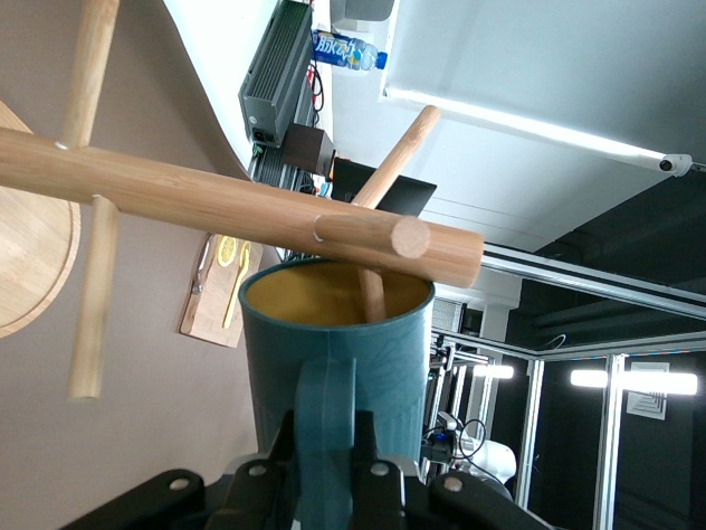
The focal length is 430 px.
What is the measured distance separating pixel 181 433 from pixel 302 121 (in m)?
0.659

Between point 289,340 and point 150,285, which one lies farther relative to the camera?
point 150,285

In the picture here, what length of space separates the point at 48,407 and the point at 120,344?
10.9cm

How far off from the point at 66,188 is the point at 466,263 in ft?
0.532

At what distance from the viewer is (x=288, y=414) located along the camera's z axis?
0.504ft

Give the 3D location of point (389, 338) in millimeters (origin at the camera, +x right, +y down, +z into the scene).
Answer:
(13, 26, 151)

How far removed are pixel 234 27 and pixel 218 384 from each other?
0.700 metres

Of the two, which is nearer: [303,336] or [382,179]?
[303,336]

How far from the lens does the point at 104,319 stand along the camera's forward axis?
0.531ft

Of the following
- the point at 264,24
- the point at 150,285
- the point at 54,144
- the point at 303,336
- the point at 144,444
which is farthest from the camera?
the point at 264,24

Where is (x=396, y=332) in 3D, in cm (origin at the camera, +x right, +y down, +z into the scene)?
(1.5, 2.4, 15.2)

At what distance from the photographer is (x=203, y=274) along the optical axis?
676mm

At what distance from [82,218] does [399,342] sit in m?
0.337

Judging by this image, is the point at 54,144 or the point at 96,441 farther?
the point at 96,441

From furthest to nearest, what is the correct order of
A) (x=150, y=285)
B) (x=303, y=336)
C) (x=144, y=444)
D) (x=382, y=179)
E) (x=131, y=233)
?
(x=144, y=444)
(x=150, y=285)
(x=131, y=233)
(x=382, y=179)
(x=303, y=336)

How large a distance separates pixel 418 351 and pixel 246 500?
85 mm

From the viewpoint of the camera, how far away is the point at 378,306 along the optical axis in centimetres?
19.5

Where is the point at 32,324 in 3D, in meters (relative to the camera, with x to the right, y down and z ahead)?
(-0.253, 0.047, 0.339)

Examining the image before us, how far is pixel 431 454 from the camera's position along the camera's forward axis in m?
1.132

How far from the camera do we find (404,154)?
22.9 cm

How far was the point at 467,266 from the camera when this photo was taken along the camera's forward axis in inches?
6.94

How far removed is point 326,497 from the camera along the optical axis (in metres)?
0.131

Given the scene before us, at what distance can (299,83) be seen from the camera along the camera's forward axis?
83.6 centimetres
